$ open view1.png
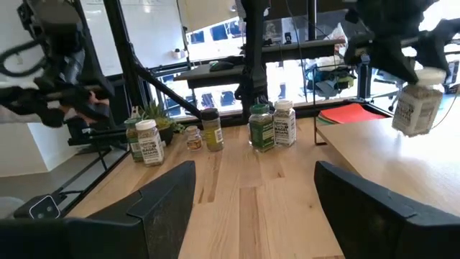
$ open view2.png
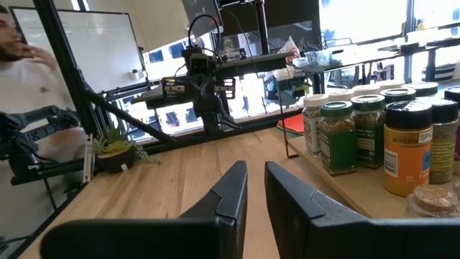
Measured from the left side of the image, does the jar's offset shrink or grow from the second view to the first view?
shrink

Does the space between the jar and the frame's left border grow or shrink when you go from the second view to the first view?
shrink

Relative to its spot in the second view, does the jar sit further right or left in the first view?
left

